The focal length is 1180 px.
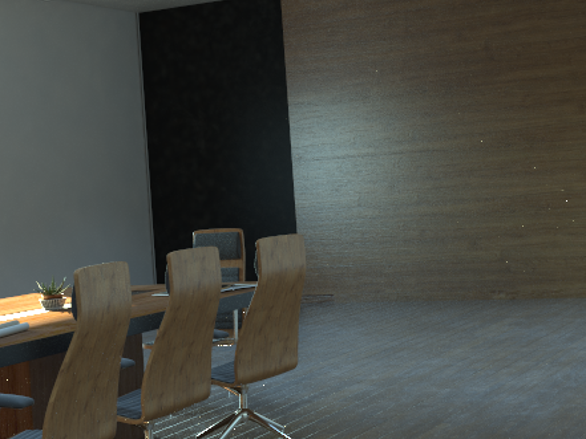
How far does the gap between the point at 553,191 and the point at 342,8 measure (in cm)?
324

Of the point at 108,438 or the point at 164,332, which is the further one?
the point at 164,332

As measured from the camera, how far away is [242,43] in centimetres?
1419

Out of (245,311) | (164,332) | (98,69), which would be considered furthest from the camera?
(98,69)

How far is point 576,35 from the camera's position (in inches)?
480

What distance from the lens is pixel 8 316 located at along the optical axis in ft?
20.7

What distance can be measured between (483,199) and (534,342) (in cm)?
364

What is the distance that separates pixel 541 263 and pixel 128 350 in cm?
680

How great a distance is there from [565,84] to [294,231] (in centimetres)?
369

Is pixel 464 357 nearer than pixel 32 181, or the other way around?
pixel 464 357

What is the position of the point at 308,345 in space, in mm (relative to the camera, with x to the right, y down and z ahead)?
(141, 1083, 10200)

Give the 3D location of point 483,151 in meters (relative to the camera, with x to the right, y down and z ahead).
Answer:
(2.07, -0.74, 12.74)

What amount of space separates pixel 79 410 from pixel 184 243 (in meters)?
10.2

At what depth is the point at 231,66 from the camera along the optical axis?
562 inches

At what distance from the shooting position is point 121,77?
14541 mm

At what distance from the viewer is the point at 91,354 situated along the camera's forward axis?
456 centimetres

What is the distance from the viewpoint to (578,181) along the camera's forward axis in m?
12.3

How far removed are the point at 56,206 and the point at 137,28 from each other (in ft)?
9.26

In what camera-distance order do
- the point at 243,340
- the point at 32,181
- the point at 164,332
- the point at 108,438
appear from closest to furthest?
the point at 108,438
the point at 164,332
the point at 243,340
the point at 32,181

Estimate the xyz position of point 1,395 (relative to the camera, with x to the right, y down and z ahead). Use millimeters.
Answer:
(-1058, 642, 4380)

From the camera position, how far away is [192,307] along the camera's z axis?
5342 mm

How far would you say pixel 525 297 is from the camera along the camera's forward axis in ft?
41.3

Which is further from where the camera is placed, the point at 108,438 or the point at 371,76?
the point at 371,76
